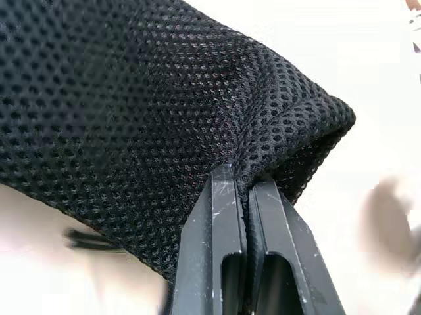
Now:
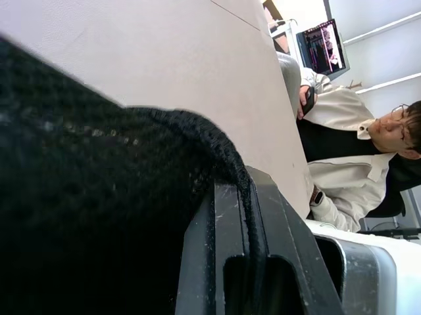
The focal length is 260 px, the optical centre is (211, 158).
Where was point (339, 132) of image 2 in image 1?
out of view
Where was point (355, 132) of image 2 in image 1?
out of view
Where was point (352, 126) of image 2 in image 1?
out of view
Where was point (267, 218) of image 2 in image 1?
on the gripper
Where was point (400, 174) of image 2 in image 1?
out of view
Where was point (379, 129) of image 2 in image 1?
out of view
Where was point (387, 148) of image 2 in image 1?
out of view
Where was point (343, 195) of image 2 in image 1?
out of view
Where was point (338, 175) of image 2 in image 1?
out of view
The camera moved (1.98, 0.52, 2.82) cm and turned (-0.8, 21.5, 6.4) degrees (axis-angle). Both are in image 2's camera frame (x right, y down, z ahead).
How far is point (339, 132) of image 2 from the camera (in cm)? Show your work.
In image 1: out of view, so can't triangulate
Depth by eye ~ 100.4 cm
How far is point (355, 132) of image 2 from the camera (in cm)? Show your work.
In image 1: out of view, so can't triangulate
Depth by eye ~ 98.4 cm
